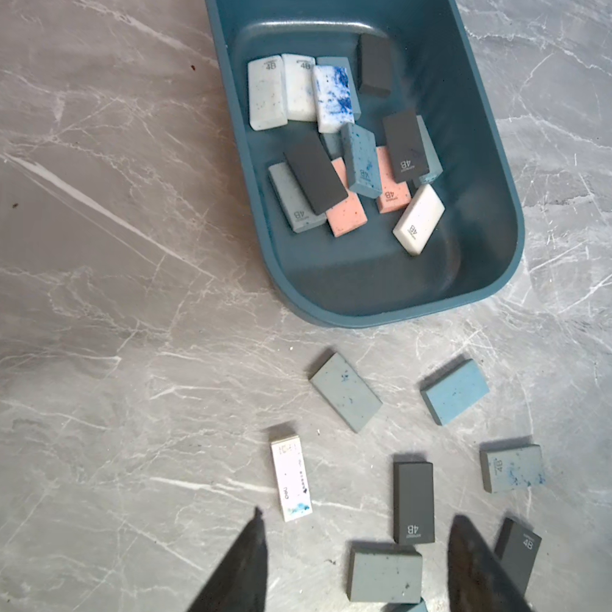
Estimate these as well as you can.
<question>Tell me if the light blue eraser at (461,388) is further right than the fingers.</question>
<answer>yes</answer>
<question>What left-right shift would put the TCP in line with the white eraser at (420,216) (cm)? Just the number. Use signs: + is right.</question>
<answer>+4.2</answer>
<question>Robot, is the dark grey eraser at (412,472) under 24 centimeters from your finger tips?</question>
<answer>yes</answer>
<question>To center the gripper's aim on the white eraser at (420,216), which vertical direction in the camera picture?</question>
<answer>up</answer>
<question>Depth to the white eraser at (420,216), please. Use cm. Just the number.</question>
<answer>29.2</answer>
